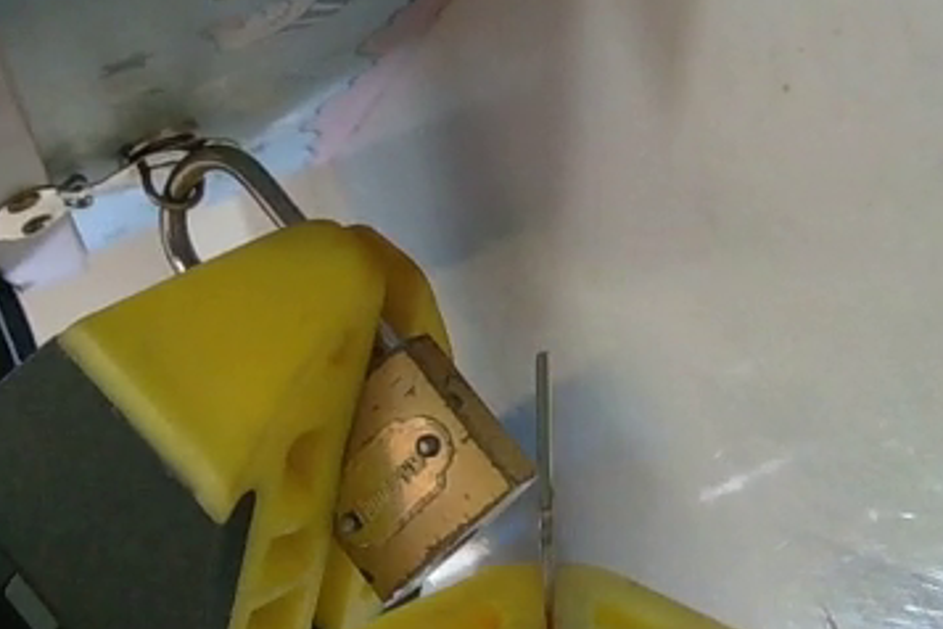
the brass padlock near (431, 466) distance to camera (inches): 5.6
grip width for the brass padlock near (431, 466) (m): 0.027
